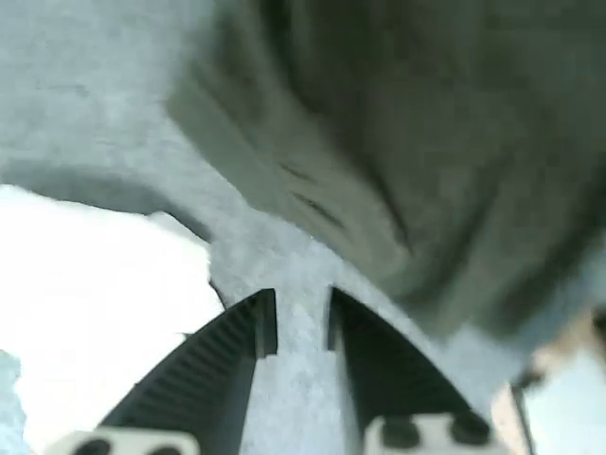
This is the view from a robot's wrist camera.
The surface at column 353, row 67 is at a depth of 200 mm.
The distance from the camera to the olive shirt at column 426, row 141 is 205 mm.
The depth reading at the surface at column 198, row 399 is 87 mm.
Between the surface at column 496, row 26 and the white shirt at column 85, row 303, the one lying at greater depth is the white shirt at column 85, row 303.
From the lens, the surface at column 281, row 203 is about 225 mm away.
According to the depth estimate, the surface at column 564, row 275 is 212 mm from the camera.
